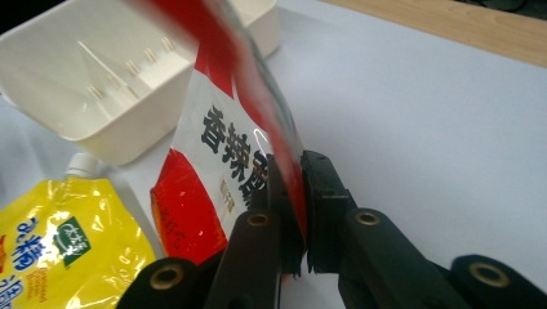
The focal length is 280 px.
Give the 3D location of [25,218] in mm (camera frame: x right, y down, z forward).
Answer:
(-198, 51, 223)

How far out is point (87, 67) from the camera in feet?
0.971

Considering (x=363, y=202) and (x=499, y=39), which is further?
(x=499, y=39)

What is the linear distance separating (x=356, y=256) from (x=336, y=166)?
14.7 cm

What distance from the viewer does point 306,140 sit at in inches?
8.87

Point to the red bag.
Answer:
(222, 147)

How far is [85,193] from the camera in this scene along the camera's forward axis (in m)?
0.218

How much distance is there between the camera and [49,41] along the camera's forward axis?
0.265 m

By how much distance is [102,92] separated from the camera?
315 millimetres

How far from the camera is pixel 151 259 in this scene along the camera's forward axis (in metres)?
0.181

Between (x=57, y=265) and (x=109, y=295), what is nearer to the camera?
(x=109, y=295)

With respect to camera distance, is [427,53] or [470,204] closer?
[470,204]

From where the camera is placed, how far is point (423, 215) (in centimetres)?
17.3

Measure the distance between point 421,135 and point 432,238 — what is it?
77mm

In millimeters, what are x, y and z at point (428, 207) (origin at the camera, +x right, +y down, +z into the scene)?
(98, 34, 175)

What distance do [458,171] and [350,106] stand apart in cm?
9.4

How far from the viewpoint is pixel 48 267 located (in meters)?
0.191

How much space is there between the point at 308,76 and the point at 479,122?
0.470 feet
